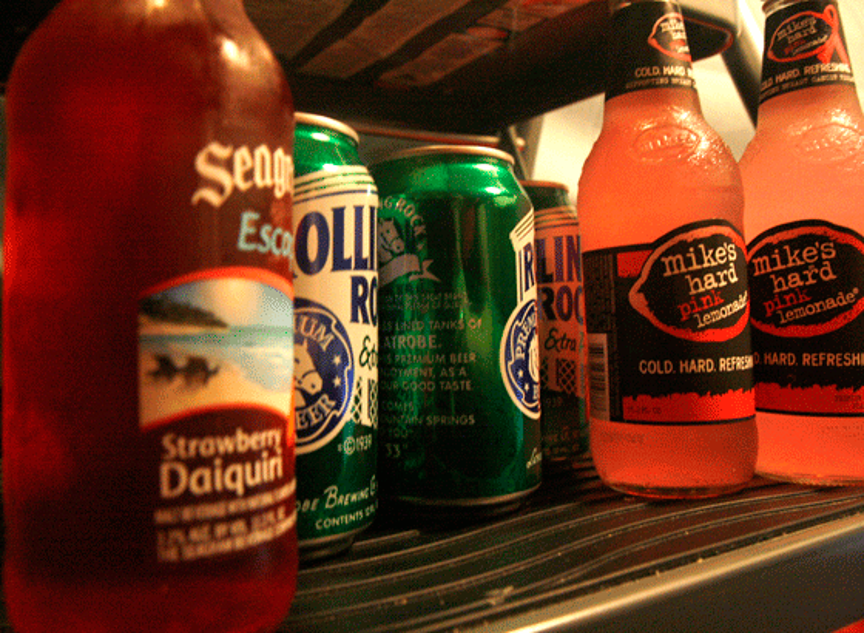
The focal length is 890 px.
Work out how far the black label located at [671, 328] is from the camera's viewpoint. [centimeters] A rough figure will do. Around 30 cm.
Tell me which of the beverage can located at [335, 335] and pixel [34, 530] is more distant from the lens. The beverage can located at [335, 335], I'd say.
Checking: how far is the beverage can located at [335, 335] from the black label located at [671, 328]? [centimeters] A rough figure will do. 12 cm or so.
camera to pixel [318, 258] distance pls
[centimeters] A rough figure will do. Close to 25 cm.
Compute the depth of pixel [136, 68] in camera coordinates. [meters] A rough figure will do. Estimated at 0.20 m.
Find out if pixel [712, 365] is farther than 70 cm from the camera nope
